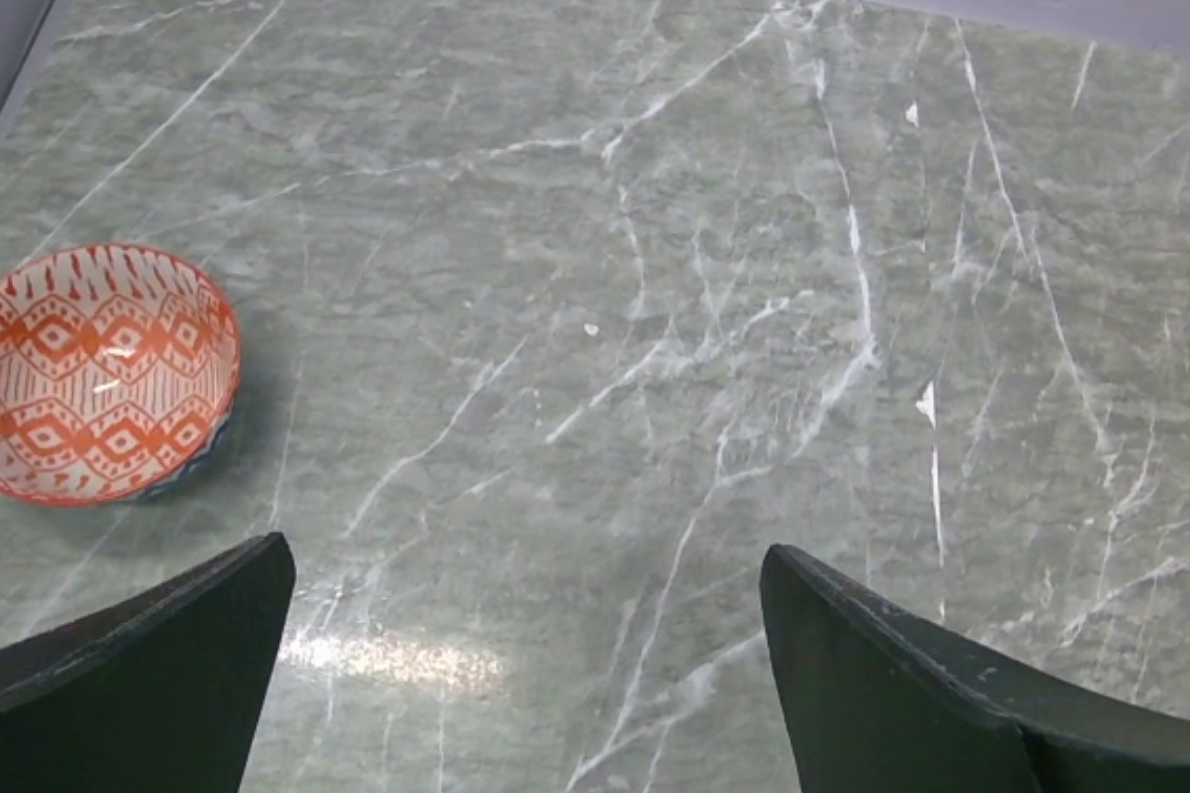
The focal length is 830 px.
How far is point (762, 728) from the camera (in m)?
0.356
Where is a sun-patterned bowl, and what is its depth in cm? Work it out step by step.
Position in the image: (89, 373)
Edges: (87, 247), (87, 503)
Size in pixels = 503 − 247 = 256 px
True size ≈ 11.0 cm
Depth = focal length × true size / size in pixels = 830 × 11.0 / 256 = 35.7 cm
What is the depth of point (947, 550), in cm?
39.3
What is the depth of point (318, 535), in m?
0.370
